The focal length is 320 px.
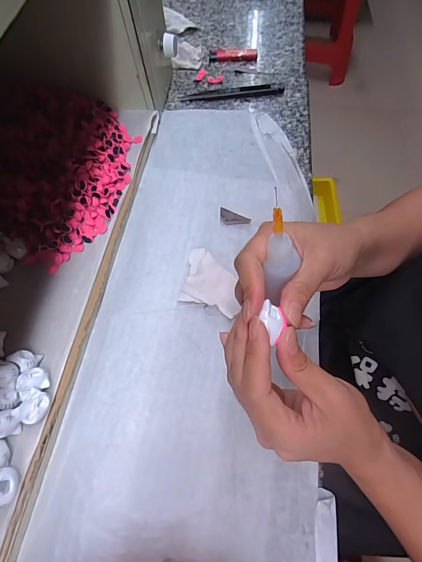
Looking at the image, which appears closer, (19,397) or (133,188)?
(19,397)

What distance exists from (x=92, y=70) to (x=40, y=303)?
282 millimetres

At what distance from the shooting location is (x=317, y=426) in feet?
0.576

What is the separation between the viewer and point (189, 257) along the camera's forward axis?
0.355 meters

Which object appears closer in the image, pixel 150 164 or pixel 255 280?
pixel 255 280

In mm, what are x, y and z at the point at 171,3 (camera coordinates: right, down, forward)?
(-78, -555, 625)

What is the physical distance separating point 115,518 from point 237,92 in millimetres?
542

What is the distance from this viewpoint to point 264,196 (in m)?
0.387

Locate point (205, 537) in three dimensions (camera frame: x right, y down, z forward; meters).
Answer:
(-0.004, 0.202, 0.252)

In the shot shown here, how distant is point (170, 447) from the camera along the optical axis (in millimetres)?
280

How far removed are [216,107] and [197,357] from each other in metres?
0.374

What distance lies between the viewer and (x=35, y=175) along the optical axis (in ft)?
1.187

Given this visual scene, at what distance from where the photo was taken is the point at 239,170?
41.2cm

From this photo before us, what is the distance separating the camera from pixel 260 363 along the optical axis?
167mm

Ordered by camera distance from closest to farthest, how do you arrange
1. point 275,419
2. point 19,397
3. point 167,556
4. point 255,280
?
1. point 275,419
2. point 255,280
3. point 167,556
4. point 19,397

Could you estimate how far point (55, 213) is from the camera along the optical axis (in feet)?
1.158

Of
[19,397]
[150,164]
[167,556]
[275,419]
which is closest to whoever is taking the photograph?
[275,419]

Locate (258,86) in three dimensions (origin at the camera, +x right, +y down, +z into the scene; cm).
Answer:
(7.5, -30.6, 48.7)

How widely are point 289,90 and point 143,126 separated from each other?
24.4cm

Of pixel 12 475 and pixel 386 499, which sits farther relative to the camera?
pixel 12 475

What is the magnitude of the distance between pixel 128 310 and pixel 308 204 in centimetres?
24.9

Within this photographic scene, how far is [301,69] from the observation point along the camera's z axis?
53.0cm

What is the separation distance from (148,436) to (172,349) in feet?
0.259
